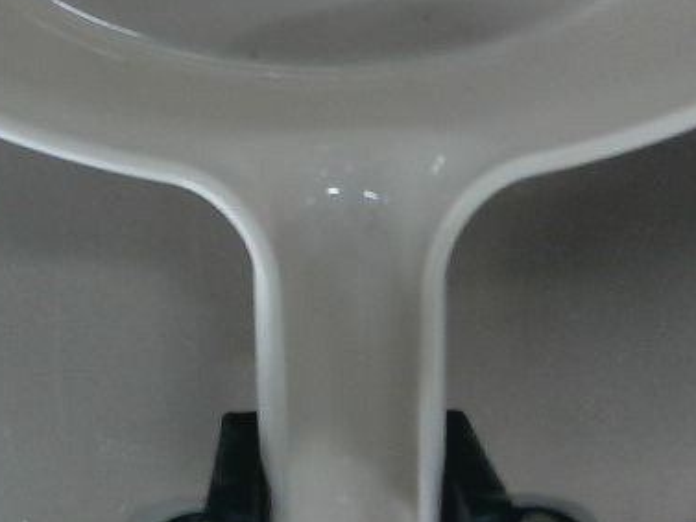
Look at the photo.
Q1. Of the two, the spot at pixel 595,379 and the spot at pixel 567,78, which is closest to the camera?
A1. The spot at pixel 567,78

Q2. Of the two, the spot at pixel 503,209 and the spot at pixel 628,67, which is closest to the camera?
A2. The spot at pixel 628,67

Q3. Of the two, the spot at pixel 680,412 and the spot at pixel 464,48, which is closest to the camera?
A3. The spot at pixel 464,48

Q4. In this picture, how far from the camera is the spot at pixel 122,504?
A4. Approximately 23 centimeters

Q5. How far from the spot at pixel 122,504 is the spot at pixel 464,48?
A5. Approximately 15 centimeters

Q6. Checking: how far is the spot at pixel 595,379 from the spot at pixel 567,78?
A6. Approximately 9 centimeters

